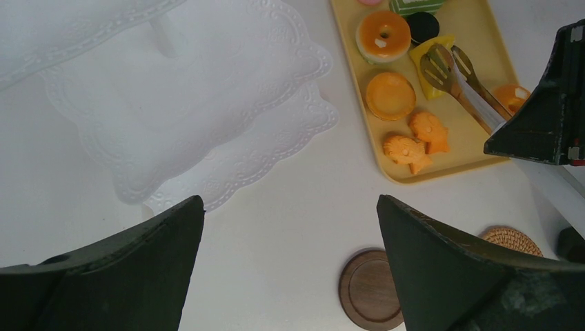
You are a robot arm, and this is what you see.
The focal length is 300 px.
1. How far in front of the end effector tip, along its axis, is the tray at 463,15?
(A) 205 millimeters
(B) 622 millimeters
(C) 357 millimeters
C
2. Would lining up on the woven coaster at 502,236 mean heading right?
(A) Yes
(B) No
A
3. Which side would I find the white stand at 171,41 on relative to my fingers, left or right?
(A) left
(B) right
A
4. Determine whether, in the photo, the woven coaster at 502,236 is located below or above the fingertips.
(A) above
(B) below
B
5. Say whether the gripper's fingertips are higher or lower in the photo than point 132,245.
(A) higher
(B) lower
A
